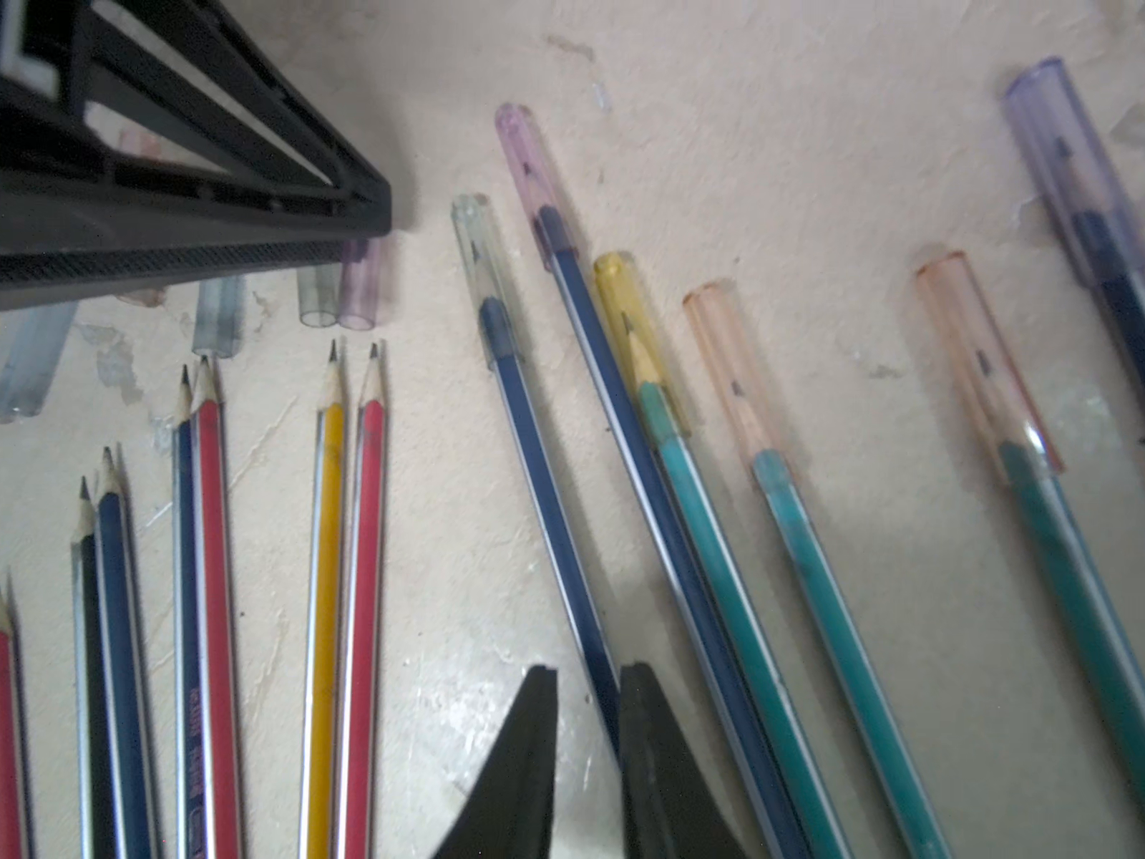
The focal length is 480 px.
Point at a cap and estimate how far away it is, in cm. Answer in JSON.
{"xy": [1057, 138], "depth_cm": 10.4}
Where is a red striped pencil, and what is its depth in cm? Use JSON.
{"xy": [207, 437], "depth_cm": 14.4}
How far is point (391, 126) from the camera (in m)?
0.15
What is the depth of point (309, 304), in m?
0.14
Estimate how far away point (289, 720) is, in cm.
13.0
